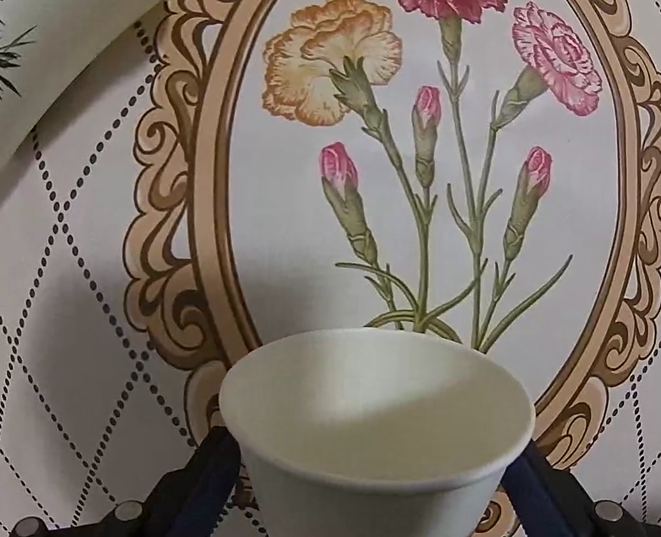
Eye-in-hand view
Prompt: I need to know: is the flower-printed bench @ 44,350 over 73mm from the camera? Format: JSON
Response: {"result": true}

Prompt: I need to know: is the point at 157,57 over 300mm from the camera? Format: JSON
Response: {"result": false}

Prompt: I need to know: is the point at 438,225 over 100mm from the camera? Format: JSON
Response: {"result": true}

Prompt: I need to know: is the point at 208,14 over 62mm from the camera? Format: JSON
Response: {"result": true}

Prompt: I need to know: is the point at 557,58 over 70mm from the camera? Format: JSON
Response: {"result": true}

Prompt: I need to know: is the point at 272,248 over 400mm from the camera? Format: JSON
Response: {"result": false}

